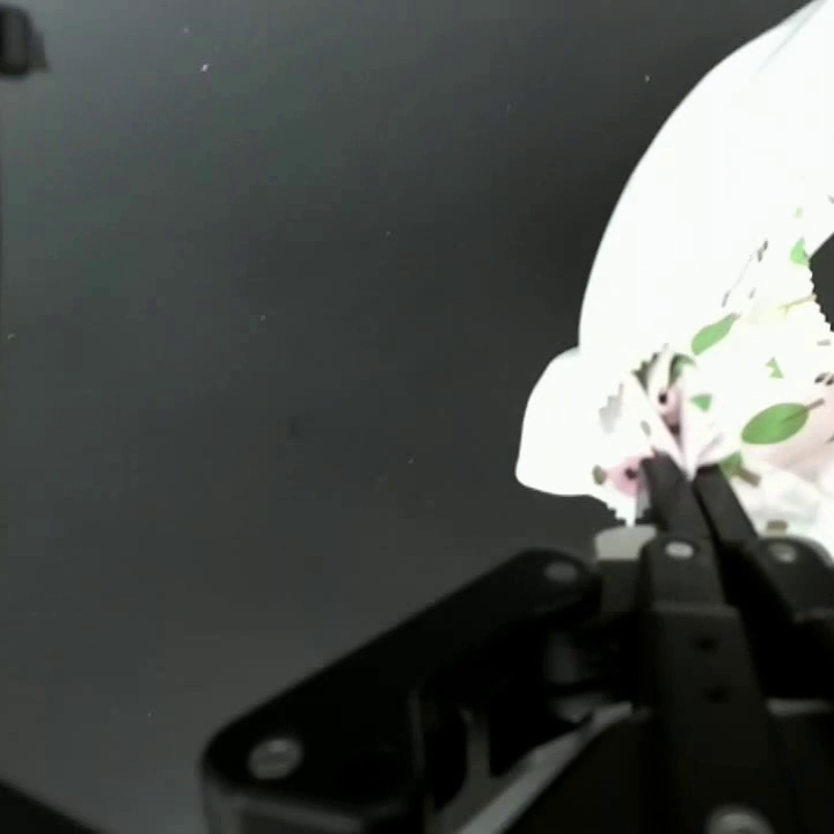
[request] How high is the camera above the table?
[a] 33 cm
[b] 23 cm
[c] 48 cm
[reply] a
